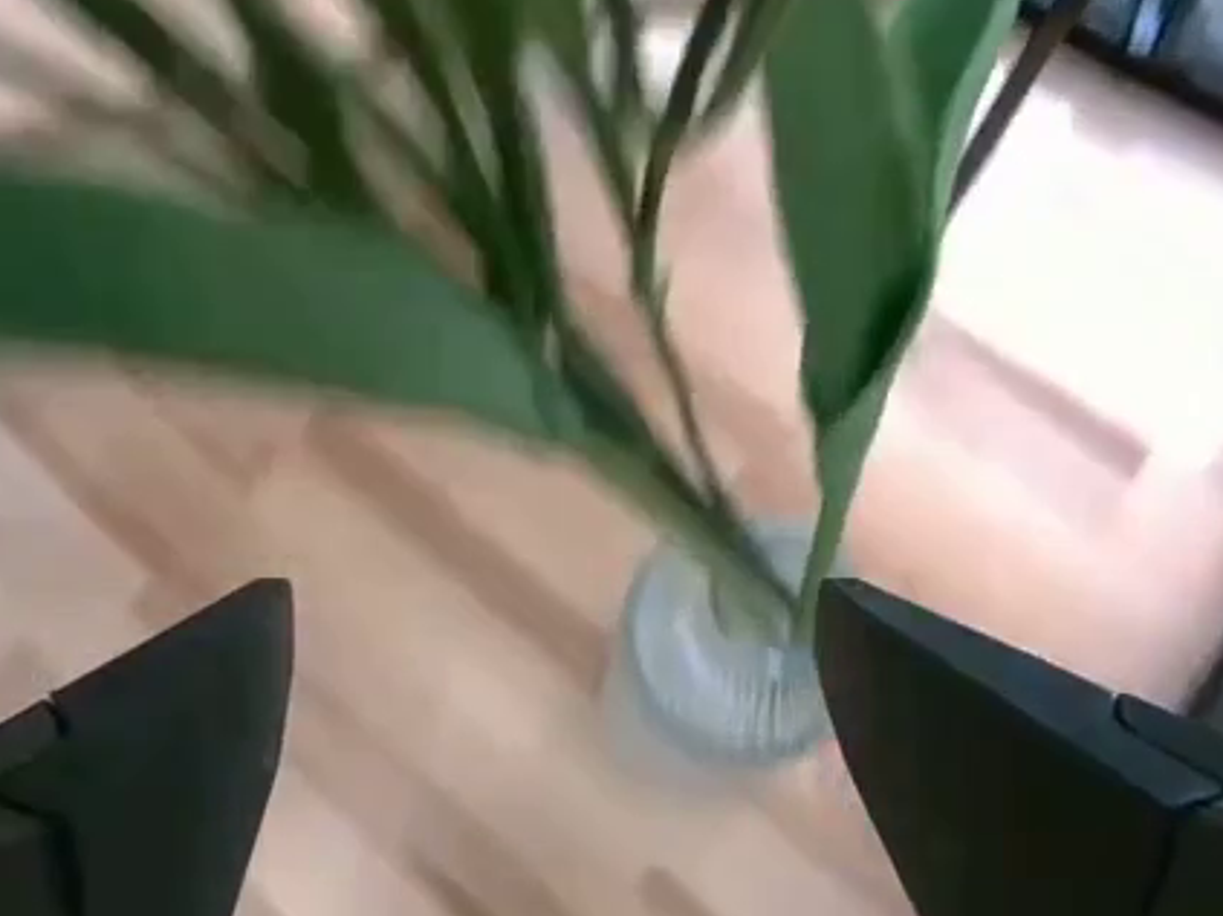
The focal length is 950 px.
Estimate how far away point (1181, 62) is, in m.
0.37
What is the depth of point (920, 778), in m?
0.09
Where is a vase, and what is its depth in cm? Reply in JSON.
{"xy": [709, 680], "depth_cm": 30.5}
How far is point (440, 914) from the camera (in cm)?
28.4
